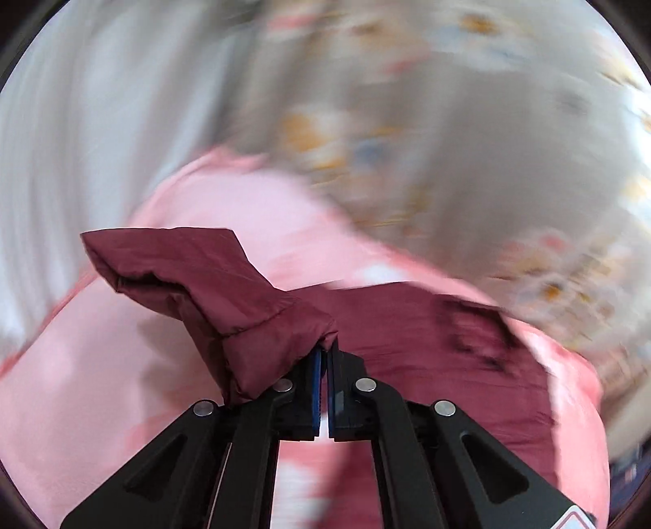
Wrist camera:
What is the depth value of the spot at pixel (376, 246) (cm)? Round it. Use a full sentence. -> From the lens, the spot at pixel (376, 246) is about 58 cm away.
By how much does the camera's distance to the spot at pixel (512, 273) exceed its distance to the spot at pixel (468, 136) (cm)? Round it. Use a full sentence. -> The depth of the spot at pixel (512, 273) exceeds that of the spot at pixel (468, 136) by 13 cm.
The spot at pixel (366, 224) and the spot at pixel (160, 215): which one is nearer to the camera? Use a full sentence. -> Checking the spot at pixel (366, 224) against the spot at pixel (160, 215), the one with less depth is the spot at pixel (160, 215).
